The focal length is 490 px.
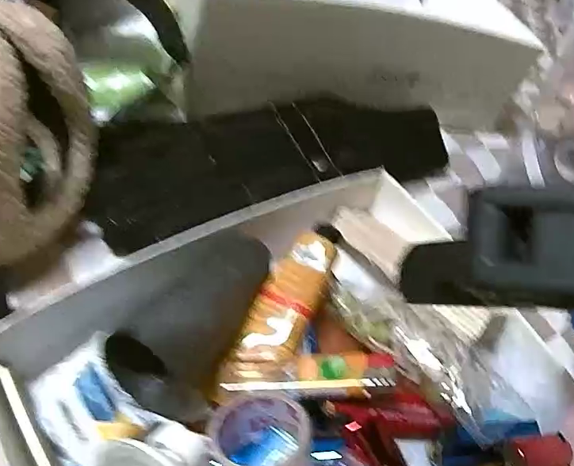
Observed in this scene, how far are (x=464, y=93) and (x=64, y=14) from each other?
1.150 feet

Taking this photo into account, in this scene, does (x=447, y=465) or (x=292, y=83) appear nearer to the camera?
(x=447, y=465)

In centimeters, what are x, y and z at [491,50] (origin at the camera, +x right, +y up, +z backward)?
(17.0, 17.2, -38.7)

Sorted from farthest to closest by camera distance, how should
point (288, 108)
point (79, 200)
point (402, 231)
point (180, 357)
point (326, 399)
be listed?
point (288, 108)
point (402, 231)
point (79, 200)
point (326, 399)
point (180, 357)

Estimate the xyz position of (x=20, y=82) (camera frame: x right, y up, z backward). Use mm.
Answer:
(-139, 85, -219)

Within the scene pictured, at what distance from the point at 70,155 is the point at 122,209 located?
2.10 inches

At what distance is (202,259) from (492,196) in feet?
0.609

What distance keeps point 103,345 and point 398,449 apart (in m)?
0.144

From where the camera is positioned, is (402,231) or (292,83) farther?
(292,83)

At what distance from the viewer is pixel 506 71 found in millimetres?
411

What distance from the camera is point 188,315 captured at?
207 millimetres

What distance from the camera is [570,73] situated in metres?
0.315

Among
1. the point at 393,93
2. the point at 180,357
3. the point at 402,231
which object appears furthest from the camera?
the point at 393,93

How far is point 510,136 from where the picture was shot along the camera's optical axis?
19.20 inches

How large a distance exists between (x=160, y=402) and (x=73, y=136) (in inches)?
7.00

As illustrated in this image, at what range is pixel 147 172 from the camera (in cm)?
31.4

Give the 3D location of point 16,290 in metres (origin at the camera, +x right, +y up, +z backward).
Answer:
(-0.165, -0.025, -0.263)

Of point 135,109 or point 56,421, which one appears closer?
point 56,421

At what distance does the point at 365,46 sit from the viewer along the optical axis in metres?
0.364

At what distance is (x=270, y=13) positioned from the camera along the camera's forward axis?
1.062ft

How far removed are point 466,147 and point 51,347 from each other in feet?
1.291

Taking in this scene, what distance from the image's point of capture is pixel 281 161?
34.0 cm

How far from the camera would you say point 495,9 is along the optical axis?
0.445m
